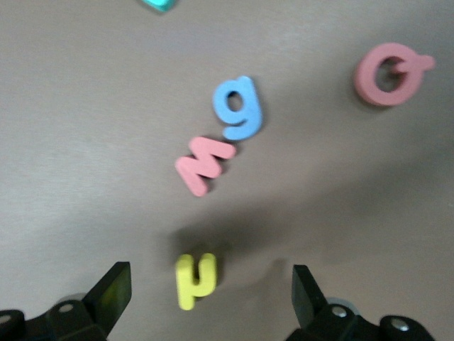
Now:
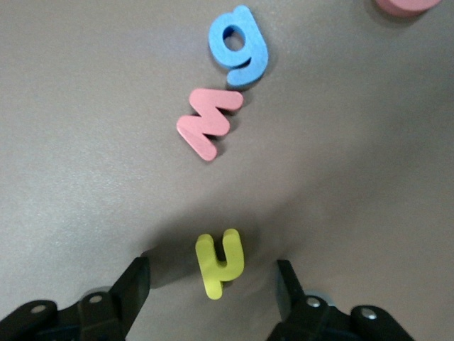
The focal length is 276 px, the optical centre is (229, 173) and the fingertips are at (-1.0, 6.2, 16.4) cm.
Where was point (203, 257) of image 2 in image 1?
[181, 274]
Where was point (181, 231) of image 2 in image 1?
[167, 248]
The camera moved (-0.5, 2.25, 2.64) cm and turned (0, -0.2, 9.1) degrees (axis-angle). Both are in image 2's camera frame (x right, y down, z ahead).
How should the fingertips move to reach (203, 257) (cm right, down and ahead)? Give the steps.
Match in image 1: (181, 274)
Lens distortion: small
Without the rotation = (181, 274) rotated by (0, 0.2, -9.1) degrees = (199, 280)
Disparity in y = 280 - 257 = 23 px
Pixels from centre = 280 - 173 = 107 px
Depth = (focal length * move down - pixels from centre * move ahead) / disparity = (276 * 2.25 - 107 * 2.64) / 23 = (621 - 282.48) / 23 = 338.52 / 23 = 14.7 cm
Right of the camera = (x - centre x) * depth / focal length = (203 - 229) * 14.7 / 276 = -1.4 cm
Down from the camera = (y - centre y) * depth / focal length = (257 - 173) * 14.7 / 276 = 4.5 cm
From the fingertips = (right, down, depth) - fingertips = (-1.4, 4.5, 14.7) - (-1.0, 6.2, 16.4) = (-0.4, -1.7, -1.7) cm
Between the fingers? no
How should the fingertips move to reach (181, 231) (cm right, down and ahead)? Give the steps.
Match in image 1: (167, 248)
Lens distortion: small
Without the rotation = (167, 248) rotated by (0, 0.2, -9.1) degrees = (181, 257)
Disparity in y = 257 - 231 = 26 px
Pixels from centre = 257 - 173 = 84 px
Depth = (focal length * move down - pixels from centre * move ahead) / disparity = (276 * 2.25 - 84 * 2.64) / 26 = (621 - 221.76) / 26 = 399.24 / 26 = 15.4 cm
Right of the camera = (x - centre x) * depth / focal length = (181 - 229) * 15.4 / 276 = -2.7 cm
Down from the camera = (y - centre y) * depth / focal length = (231 - 173) * 15.4 / 276 = 3.2 cm
From the fingertips = (right, down, depth) - fingertips = (-2.7, 3.2, 15.4) - (-1.0, 6.2, 16.4) = (-1.7, -3.0, -1.0) cm
Between the fingers? no
